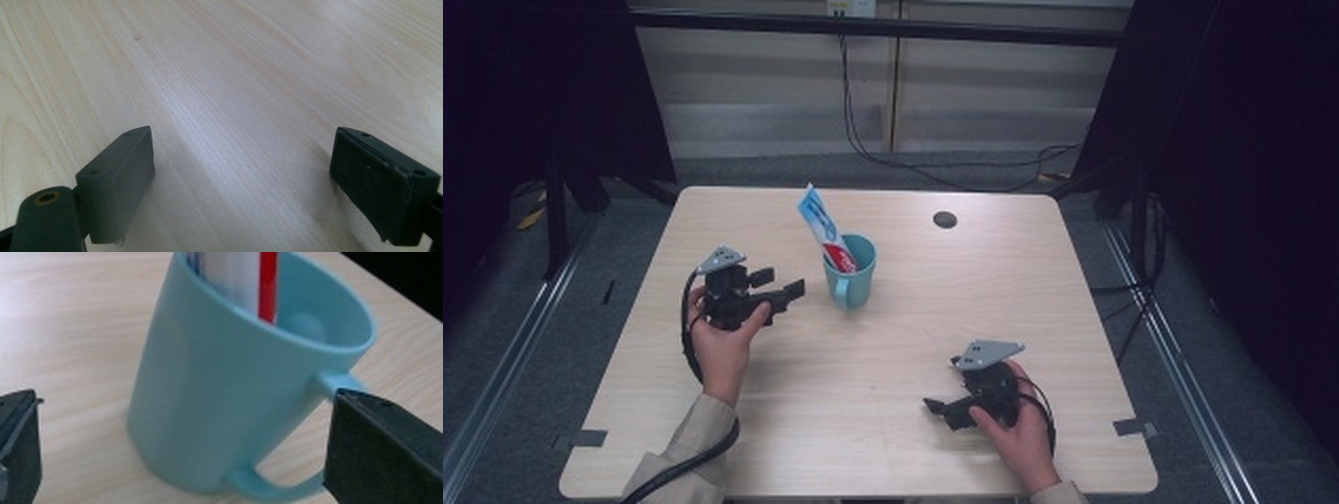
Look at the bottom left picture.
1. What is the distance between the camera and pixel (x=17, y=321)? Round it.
About 0.25 meters
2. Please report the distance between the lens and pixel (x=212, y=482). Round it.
About 0.21 meters
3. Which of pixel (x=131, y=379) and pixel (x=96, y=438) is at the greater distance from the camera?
Pixel (x=131, y=379)
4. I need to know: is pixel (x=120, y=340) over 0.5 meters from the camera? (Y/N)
N
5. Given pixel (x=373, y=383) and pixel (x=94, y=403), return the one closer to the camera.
Pixel (x=94, y=403)
